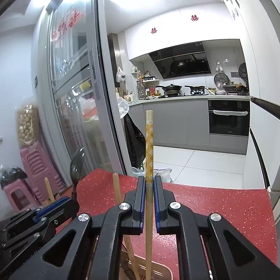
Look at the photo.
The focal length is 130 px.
How far back from the lens is the black oven seen at x=229, y=118?
a: 7.6 m b: 2.4 m c: 1.3 m d: 4.3 m
c
depth check: pixel x=240, y=223 vs pixel x=214, y=46, which is farther
a: pixel x=214, y=46 b: pixel x=240, y=223
a
So how far away from us is pixel x=246, y=91 in this picture?
a: 2.0 m b: 5.6 m c: 1.2 m d: 3.4 m
c
Estimate depth: pixel x=233, y=185.
a: 1.0 m b: 2.6 m c: 1.6 m
a
From the camera, how far is pixel x=213, y=78?
a: 3.5 m b: 1.7 m c: 0.8 m d: 7.2 m
b
In this picture, how far from the camera is pixel x=150, y=47?
a: 0.4 m b: 0.8 m c: 1.7 m d: 3.6 m
c
If you stretched a string from the black oven seen at x=229, y=118 straight to pixel x=213, y=78, how long would it be?
a: 1.5 m b: 0.8 m
b
